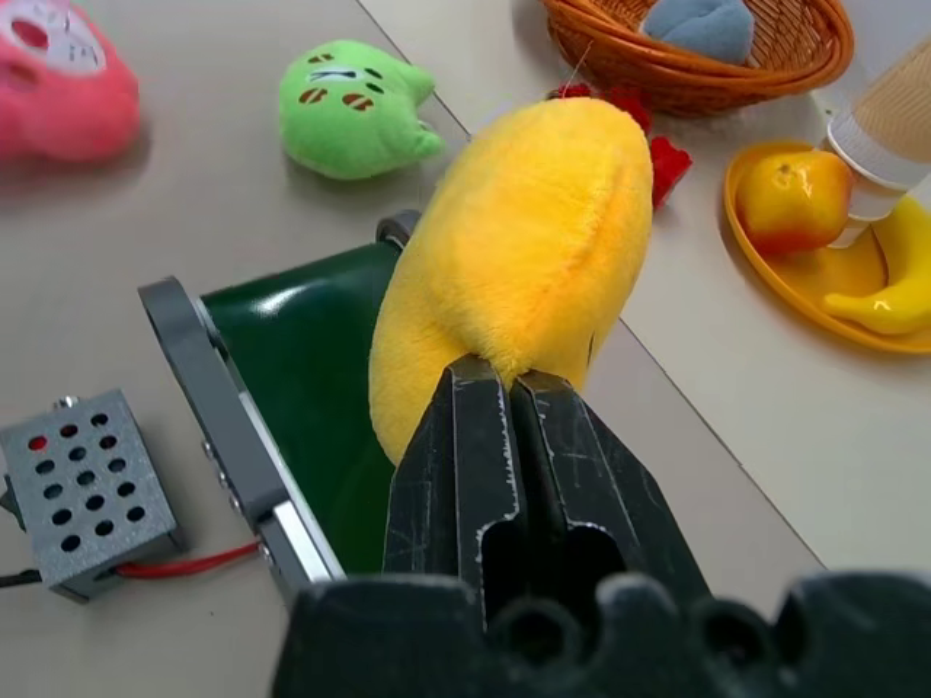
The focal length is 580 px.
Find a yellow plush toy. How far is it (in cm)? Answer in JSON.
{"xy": [515, 275], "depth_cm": 10.2}
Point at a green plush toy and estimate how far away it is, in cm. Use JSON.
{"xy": [351, 98], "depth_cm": 30.1}
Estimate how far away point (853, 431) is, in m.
0.33
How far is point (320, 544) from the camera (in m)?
0.17
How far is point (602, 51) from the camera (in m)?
0.41
